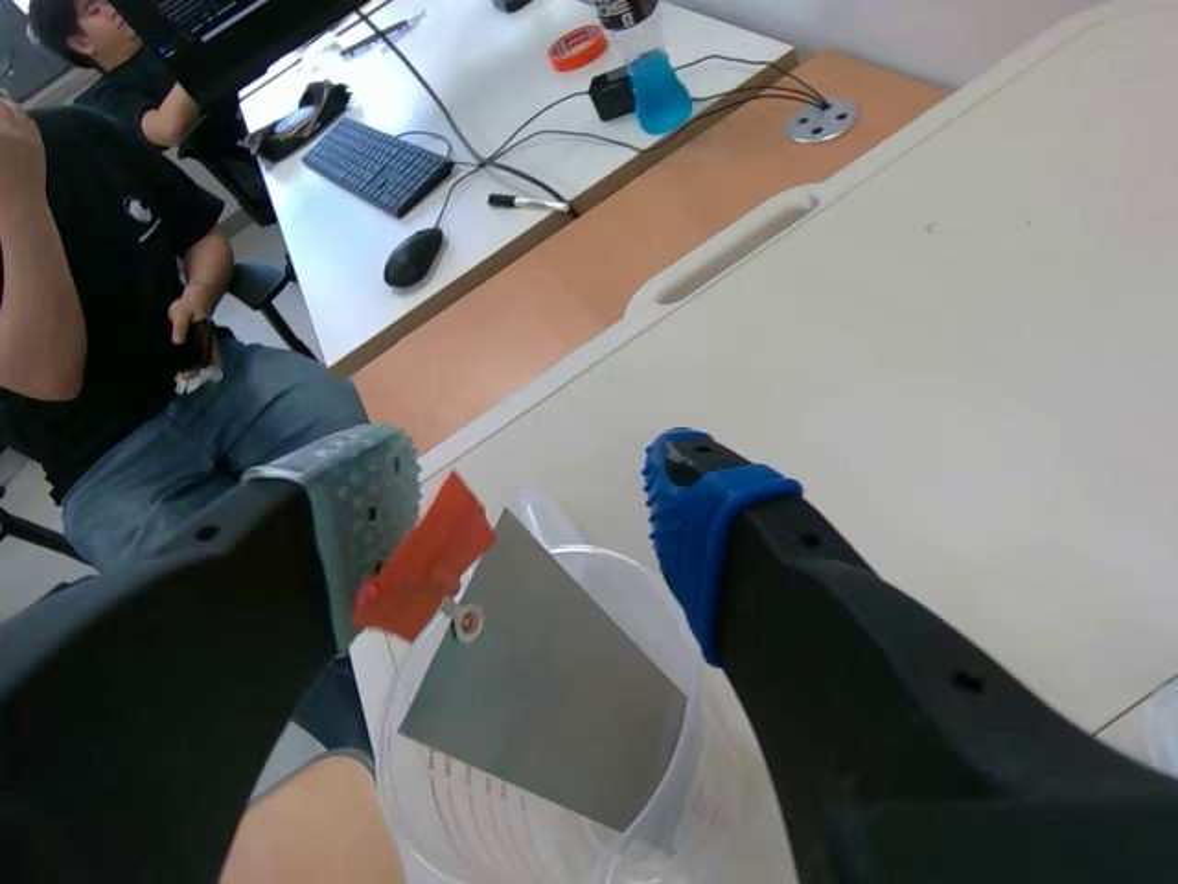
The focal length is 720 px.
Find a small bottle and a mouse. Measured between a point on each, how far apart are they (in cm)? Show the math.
Small bottle: pixel (639, 28), depth ≈ 80.0 cm
Mouse: pixel (415, 256), depth ≈ 90.2 cm
Offset in the image plane ≈ 36.0 cm
Depth offset = 90.2 − 80.0 = 10.2 cm
Straight-line distance = √(offset in the image plane² + depth offset²) = √(36.0² + 10.2²) = 37.4 cm
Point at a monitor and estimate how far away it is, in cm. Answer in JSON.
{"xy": [218, 45], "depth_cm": 106.0}
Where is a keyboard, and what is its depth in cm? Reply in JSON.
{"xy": [387, 170], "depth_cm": 108.8}
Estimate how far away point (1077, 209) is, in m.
0.323
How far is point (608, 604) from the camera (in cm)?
21.3
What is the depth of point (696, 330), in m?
0.368
